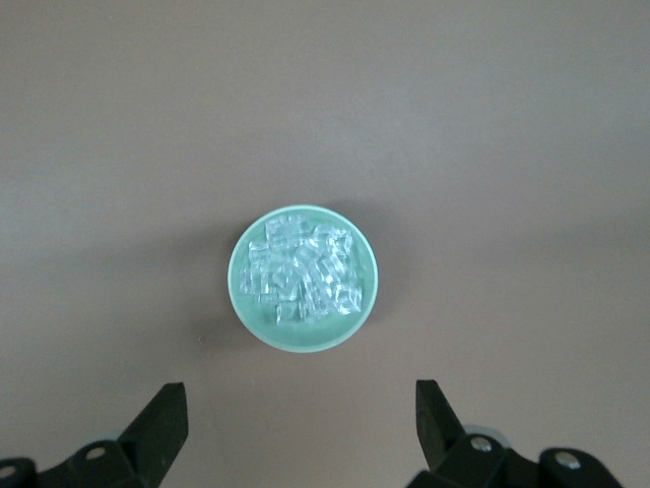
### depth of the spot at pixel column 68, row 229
Around 39.2 cm.

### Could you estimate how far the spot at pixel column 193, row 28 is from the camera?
Around 36.8 cm.

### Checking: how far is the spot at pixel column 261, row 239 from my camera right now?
Around 36.2 cm.

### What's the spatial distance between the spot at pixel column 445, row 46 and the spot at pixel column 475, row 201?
Around 15.4 cm.

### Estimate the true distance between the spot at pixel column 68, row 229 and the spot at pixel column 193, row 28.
Around 23.2 cm.

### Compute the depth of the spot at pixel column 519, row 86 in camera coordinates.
Around 38.5 cm.

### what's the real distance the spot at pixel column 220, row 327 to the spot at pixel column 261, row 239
Around 11.7 cm.

